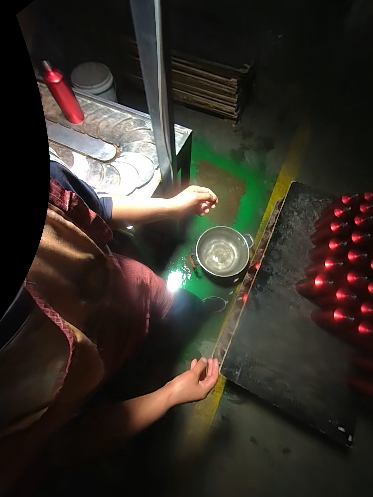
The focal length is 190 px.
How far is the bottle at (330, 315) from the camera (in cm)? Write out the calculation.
Edges: (311, 315), (355, 317)
Actual size: about 20.0 cm
Size in pixels = sqrt((355 - 311)^2 + (317 - 315)^2) = 44 px
Distance = focal length * actual size / size in pixels = 190 * 20.0 / 44 = 86.4 cm
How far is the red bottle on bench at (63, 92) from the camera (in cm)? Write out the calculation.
Edges: (43, 61), (80, 123)
Actual size: about 30.3 cm
Size in pixels = sqrt((80 - 43)^2 + (123 - 61)^2) = 72 px
Distance = focal length * actual size / size in pixels = 190 * 30.3 / 72 = 80.0 cm
